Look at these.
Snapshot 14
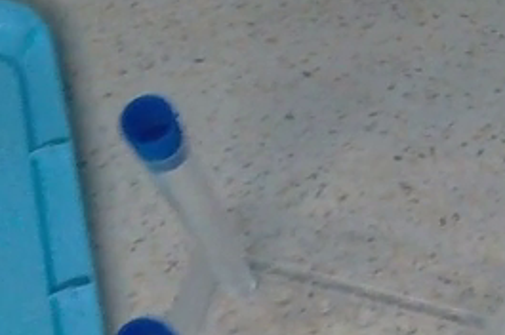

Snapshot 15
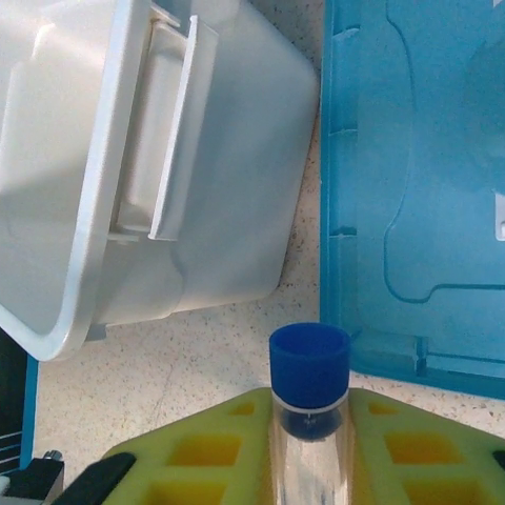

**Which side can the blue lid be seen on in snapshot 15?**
right

